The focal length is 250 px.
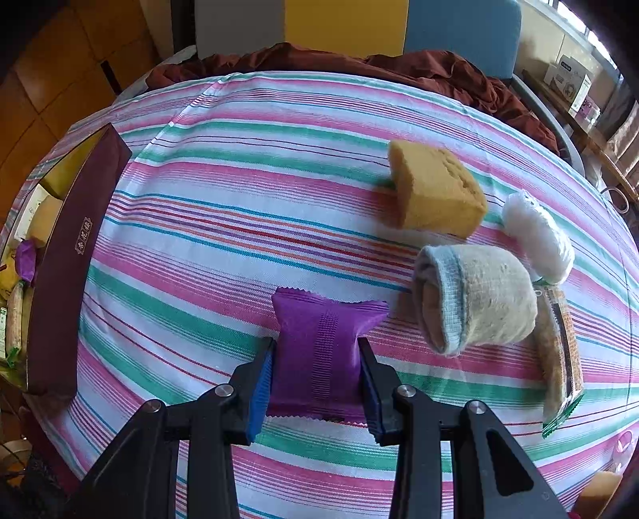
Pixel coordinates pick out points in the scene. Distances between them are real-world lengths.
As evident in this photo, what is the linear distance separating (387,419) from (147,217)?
0.682ft

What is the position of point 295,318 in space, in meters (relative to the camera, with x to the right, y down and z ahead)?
(-0.008, 0.017, 0.103)

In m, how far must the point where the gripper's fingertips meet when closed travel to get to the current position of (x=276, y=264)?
0.054

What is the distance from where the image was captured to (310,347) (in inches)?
3.79

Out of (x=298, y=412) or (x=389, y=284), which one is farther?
(x=389, y=284)

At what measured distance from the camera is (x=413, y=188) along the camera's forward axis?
4.85 inches

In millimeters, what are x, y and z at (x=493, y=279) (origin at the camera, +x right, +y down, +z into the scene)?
(86, 0, 95)

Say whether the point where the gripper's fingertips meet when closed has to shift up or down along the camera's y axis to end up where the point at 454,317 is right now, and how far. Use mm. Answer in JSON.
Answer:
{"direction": "up", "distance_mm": 19}

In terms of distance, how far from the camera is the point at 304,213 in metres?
0.159

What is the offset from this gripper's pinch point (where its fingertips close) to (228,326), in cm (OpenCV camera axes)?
(-5.0, -0.9, 0.2)

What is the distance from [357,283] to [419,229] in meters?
0.058

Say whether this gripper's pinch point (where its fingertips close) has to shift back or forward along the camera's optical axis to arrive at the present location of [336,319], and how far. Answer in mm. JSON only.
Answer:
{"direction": "back", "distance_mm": 28}

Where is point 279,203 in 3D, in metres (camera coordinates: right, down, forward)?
(-0.024, -0.052, 0.163)

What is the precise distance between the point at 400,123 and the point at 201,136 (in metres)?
0.199

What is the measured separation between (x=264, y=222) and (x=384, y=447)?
15.4 cm

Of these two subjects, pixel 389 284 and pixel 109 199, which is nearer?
pixel 389 284

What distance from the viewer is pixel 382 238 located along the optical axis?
15.1 centimetres

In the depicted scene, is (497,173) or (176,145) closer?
(497,173)

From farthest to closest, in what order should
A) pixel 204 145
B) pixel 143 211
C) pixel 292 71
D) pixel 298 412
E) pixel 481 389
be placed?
pixel 292 71 > pixel 204 145 > pixel 143 211 > pixel 481 389 > pixel 298 412

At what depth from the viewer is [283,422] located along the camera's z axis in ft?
0.365

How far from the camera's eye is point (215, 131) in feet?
0.652

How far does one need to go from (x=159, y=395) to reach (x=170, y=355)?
27mm

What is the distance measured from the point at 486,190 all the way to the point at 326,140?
5.87 inches

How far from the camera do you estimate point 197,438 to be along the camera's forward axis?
0.167 feet

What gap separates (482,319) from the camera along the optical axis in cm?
9.5

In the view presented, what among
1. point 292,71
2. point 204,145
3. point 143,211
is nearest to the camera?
point 143,211

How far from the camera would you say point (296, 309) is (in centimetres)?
10.6
